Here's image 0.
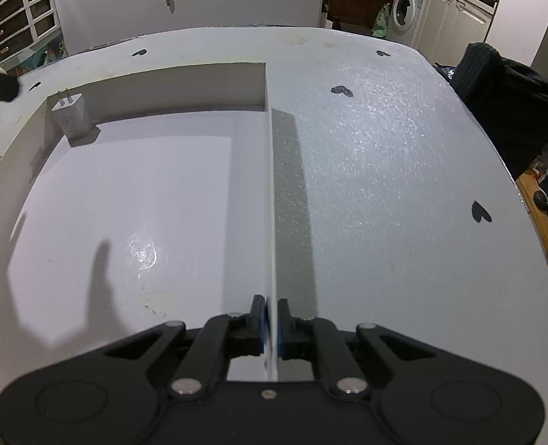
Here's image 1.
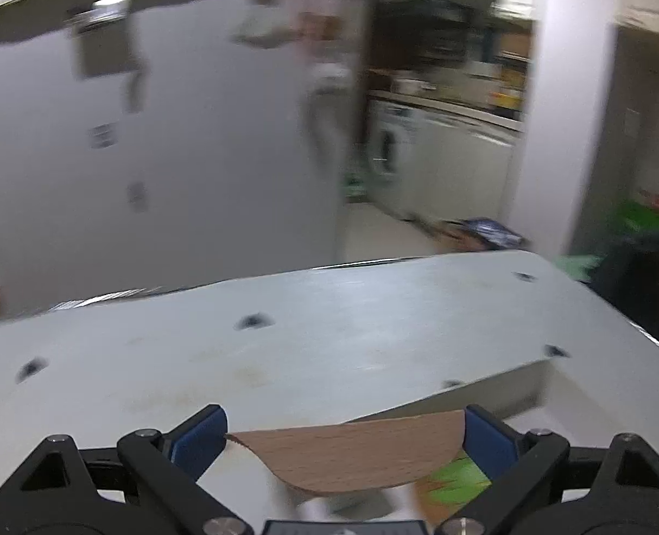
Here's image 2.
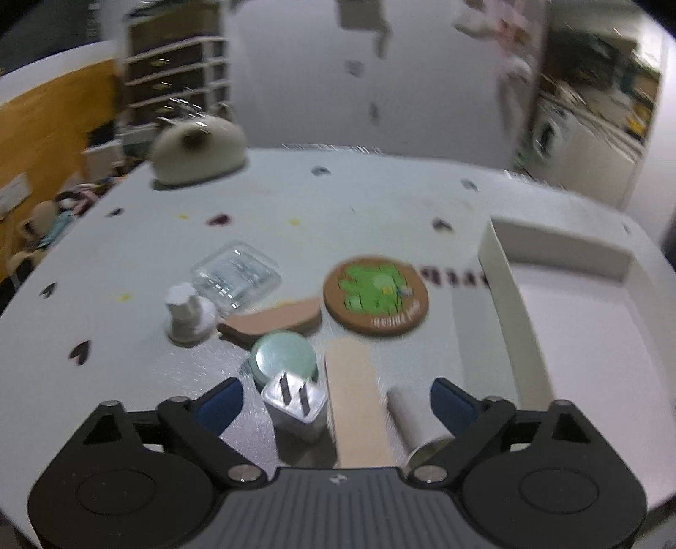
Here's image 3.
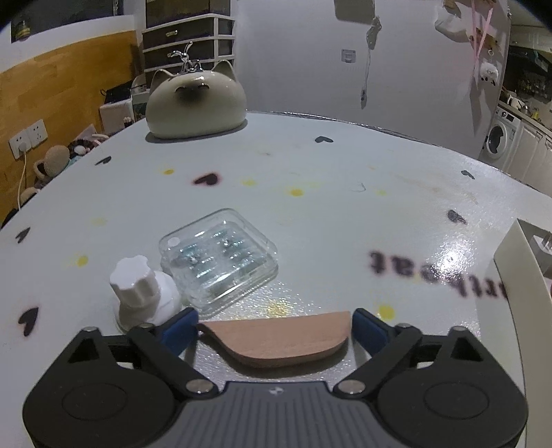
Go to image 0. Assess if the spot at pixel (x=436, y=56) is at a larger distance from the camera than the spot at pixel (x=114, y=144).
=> Yep
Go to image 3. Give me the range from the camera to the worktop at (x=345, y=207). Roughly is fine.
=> 24 centimetres
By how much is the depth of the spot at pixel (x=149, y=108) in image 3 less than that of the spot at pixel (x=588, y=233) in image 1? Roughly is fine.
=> 124 centimetres
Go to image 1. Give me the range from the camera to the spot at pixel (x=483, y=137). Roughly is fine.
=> 200 centimetres
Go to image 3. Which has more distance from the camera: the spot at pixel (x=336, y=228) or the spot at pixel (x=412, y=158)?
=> The spot at pixel (x=412, y=158)
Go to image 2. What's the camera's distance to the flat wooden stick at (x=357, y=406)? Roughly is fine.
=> 21 centimetres
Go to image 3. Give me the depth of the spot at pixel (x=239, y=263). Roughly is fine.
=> 19 centimetres
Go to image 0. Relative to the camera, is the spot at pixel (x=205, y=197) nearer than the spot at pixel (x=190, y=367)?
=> Nope
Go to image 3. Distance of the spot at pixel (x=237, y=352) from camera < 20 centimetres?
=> Yep
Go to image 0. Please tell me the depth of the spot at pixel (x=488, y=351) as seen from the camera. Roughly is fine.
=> 15 centimetres
